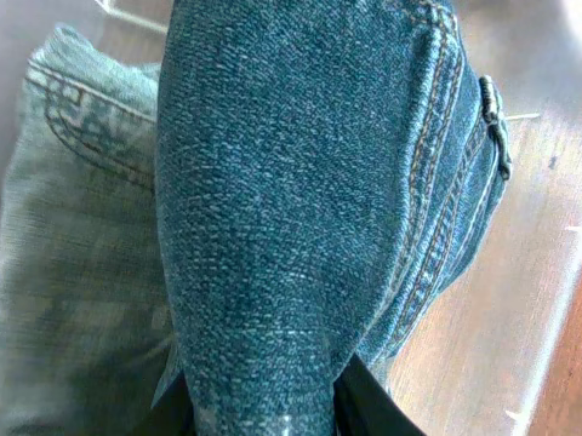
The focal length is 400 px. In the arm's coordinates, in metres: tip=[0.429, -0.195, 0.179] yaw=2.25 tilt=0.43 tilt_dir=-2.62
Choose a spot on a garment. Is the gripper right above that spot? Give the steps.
Garment: at (332, 159)
Where the gripper would land: (273, 358)
Offset right in the image ≈ 0.011 m
Offset up in the image ≈ 0.046 m
Image right, in the arm's axes = (cos(yaw), sin(yaw)) = (cos(2.25), sin(2.25)) = (-0.628, 0.778)
Image up, in the arm's axes = (-sin(yaw), cos(yaw)) = (-0.778, -0.628)
Move = offset right × image right + offset up × image up = 0.011 × (-0.628, 0.778) + 0.046 × (-0.778, -0.628) = (-0.043, -0.020) m
Target = tip + move = (0.429, -0.195) + (-0.043, -0.020) = (0.386, -0.215) m
Length of the move = √((-0.043)² + (-0.020)²) = 0.047 m
Lined up (within 0.02 m)? 0.047 ≥ 0.02, so no
